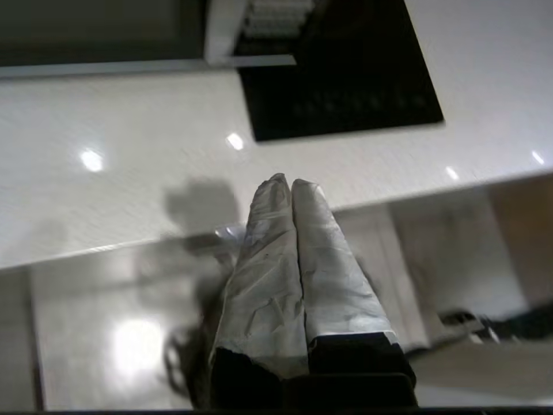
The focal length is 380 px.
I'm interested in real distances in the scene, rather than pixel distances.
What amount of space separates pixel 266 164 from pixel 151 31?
0.645 ft

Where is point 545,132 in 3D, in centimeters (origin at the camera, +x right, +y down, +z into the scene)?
(47.6, -13.3, 69.4)

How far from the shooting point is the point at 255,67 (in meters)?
0.495

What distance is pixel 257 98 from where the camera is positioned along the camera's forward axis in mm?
486

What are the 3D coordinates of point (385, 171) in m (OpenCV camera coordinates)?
(0.150, -0.050, 0.533)

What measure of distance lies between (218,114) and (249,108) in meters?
0.041

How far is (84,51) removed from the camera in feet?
1.251

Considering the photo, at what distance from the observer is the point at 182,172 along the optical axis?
0.436m

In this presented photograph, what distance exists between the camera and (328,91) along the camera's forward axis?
52.5 cm

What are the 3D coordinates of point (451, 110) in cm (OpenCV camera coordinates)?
(27.9, -15.5, 61.7)

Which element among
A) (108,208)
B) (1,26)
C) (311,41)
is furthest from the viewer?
(311,41)

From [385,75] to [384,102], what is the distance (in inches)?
1.83

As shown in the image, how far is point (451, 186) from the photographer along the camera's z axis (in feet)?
1.890

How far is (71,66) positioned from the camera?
399 millimetres

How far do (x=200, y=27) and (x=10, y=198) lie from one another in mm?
269

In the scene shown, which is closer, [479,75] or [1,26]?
[1,26]

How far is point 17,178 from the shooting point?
376 millimetres

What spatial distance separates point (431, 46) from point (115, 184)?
548mm

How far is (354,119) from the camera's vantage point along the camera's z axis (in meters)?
0.531

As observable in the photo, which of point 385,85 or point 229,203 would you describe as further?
point 385,85

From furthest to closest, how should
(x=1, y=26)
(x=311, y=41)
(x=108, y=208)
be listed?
(x=311, y=41) > (x=108, y=208) > (x=1, y=26)

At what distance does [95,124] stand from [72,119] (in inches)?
0.98
